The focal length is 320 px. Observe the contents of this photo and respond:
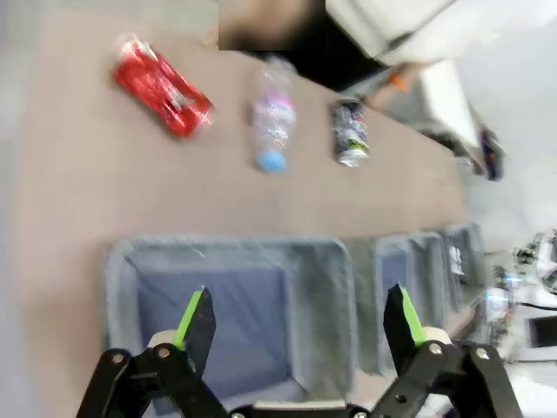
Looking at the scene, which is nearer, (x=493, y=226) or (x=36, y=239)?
(x=36, y=239)

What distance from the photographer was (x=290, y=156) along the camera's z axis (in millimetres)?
476

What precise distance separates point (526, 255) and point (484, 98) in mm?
1874

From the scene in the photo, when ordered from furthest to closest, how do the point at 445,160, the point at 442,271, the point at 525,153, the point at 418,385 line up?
the point at 525,153, the point at 445,160, the point at 442,271, the point at 418,385

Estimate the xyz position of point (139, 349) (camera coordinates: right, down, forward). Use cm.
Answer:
(-14.7, 13.9, 28.2)

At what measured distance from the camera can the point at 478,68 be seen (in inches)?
82.09

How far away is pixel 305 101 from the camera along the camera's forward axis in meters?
0.521

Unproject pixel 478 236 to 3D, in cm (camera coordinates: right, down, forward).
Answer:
(60.8, 6.9, 84.9)

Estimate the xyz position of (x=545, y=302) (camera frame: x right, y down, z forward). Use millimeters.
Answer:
(1556, 523, 1342)

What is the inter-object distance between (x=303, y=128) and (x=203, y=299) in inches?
16.64

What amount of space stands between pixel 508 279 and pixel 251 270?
2.363m

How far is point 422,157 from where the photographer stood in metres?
0.823

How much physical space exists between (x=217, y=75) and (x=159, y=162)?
15.8 centimetres

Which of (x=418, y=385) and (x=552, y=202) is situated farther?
(x=552, y=202)

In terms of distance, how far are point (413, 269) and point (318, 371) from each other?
1.156 ft

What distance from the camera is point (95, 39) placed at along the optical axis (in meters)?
0.290

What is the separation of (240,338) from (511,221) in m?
3.533

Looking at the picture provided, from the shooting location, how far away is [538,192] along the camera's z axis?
254.6 centimetres

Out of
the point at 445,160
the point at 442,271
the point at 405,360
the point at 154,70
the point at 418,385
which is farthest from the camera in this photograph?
the point at 445,160

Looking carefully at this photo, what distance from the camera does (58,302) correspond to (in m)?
0.244

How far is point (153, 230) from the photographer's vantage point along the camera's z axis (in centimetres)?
32.3

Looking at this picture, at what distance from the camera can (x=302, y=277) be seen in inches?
17.07

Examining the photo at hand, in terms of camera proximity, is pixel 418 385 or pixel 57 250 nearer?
pixel 418 385
